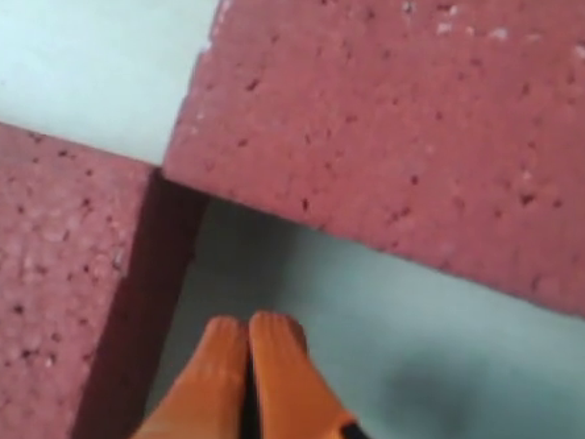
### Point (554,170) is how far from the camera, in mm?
110 millimetres.

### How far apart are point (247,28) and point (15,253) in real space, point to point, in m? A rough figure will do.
0.06 metres.

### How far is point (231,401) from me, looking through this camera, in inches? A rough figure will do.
3 inches.

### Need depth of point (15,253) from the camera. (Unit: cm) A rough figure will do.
12 centimetres.

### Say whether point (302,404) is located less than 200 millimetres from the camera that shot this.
Yep.

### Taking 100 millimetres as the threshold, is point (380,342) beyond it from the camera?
Yep.

